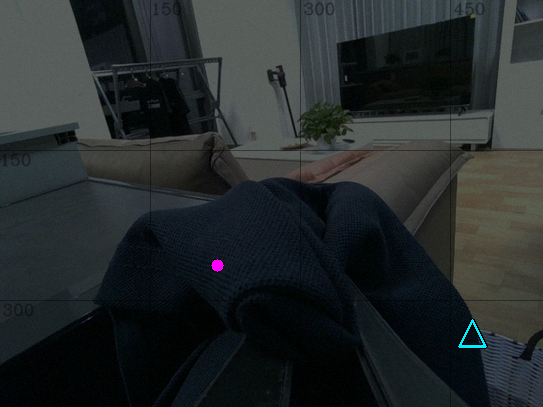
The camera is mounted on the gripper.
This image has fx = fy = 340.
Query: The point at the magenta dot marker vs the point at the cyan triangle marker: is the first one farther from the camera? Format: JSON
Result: {"value": false}
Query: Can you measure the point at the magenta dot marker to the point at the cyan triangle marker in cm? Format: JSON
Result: {"value_cm": 7.7}
